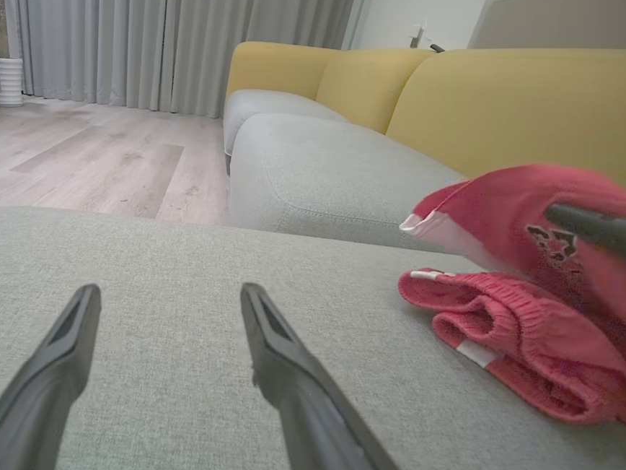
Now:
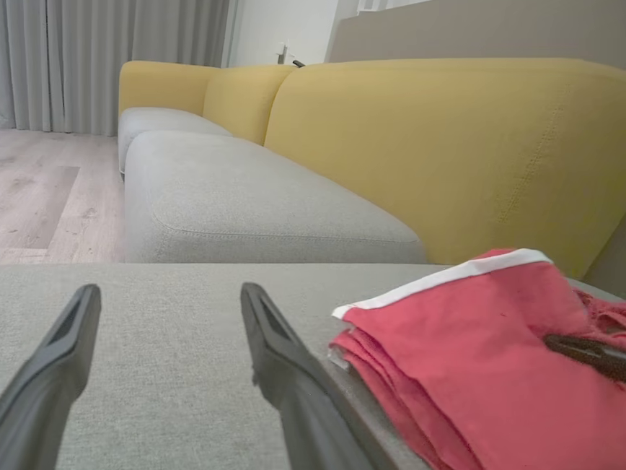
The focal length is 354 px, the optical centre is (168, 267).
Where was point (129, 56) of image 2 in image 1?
[243, 37]
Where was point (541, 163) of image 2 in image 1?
out of view
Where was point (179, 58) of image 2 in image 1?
[296, 39]
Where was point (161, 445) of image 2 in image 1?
[326, 362]
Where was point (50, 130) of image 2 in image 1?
[156, 109]
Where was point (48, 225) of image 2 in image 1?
[155, 198]
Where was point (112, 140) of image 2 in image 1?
[216, 122]
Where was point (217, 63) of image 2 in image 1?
[337, 45]
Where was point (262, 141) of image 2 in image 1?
[384, 129]
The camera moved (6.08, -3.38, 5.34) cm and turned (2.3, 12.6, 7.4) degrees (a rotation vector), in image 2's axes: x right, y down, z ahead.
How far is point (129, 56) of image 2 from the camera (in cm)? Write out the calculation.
Match in image 1: (243, 37)
Lens distortion: small
With the camera's turn undone = (243, 37) rotated by (-2.3, -12.6, -7.4) degrees = (135, 57)
Shift in x = 135 − 129 = 6 px, too small to triangulate
Depth by eye ≈ 318.8 cm
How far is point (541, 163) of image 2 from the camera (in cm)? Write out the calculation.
Match in image 1: out of view, so can't triangulate
Depth by eye ≈ 54.8 cm
